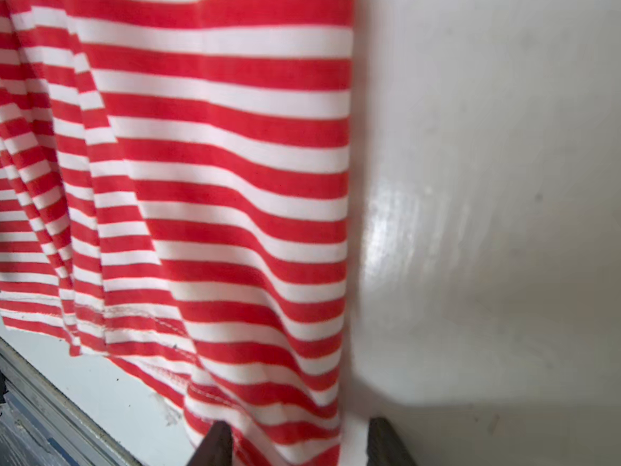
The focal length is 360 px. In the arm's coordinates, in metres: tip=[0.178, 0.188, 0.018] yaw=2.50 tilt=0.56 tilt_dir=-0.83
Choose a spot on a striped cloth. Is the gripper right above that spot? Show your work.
Striped cloth: at (139, 56)
Spot straight below the gripper: (294, 440)
Error right in the picture ≈ -0.040 m
Error up in the picture ≈ 0.086 m
Picture right, in the arm's axes = (cos(yaw), sin(yaw)) = (cos(2.50), sin(2.50)) = (-0.801, 0.598)
Picture up, in the arm's axes = (-sin(yaw), cos(yaw)) = (-0.598, -0.801)
Move = error right × picture right + error up × picture up = -0.040 × (-0.801, 0.598) + 0.086 × (-0.598, -0.801) = (-0.019, -0.093) m
Target = tip + move = (0.178, 0.188) + (-0.019, -0.093) = (0.159, 0.095) m
Distance to move = √((-0.019)² + (-0.093)²) = 0.095 m
Lined up (within 0.02 m)? 0.095 ≥ 0.02, so no
